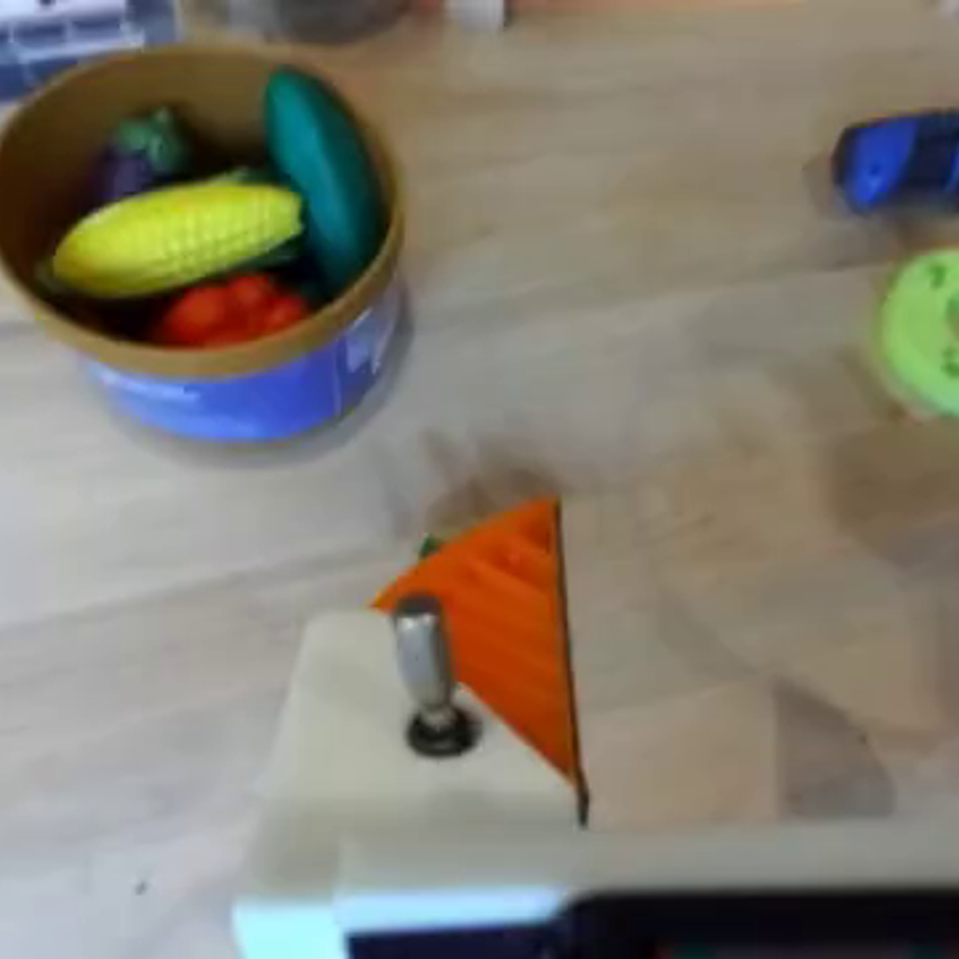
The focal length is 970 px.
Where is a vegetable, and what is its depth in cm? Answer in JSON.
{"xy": [177, 235], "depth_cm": 34.3}
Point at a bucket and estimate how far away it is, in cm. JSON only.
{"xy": [273, 387], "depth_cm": 34.6}
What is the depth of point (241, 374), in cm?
33.1
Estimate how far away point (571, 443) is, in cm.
42.3
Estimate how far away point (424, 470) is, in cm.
40.9
